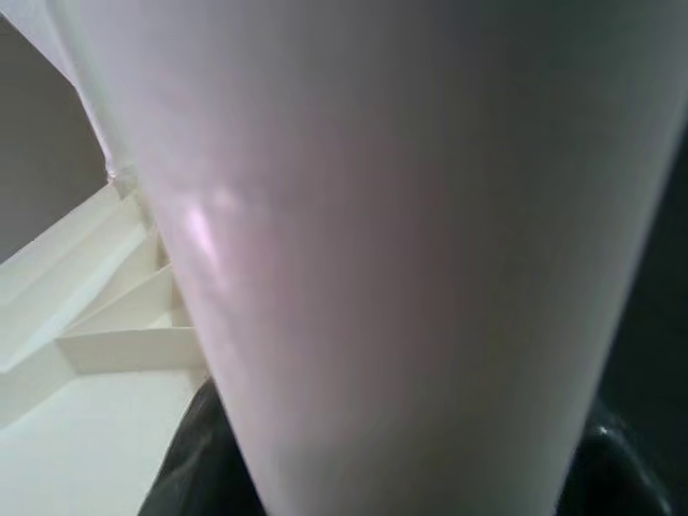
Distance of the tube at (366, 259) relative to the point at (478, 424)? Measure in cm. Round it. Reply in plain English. In the real scene, the point at (478, 424) and the tube at (366, 259) are separated by 3cm, point to point.
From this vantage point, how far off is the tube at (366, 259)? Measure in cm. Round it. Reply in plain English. The tube at (366, 259) lies at roughly 5cm from the camera.
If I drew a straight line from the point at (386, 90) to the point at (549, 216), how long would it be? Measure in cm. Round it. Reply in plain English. As the crow flies, the point at (386, 90) to the point at (549, 216) is 3cm.
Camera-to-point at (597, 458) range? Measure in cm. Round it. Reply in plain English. The distance from the camera to the point at (597, 458) is 6cm.
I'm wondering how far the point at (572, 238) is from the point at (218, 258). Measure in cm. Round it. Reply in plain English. The 3D distance between the point at (218, 258) and the point at (572, 238) comes to 6cm.
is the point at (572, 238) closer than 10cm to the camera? Yes.
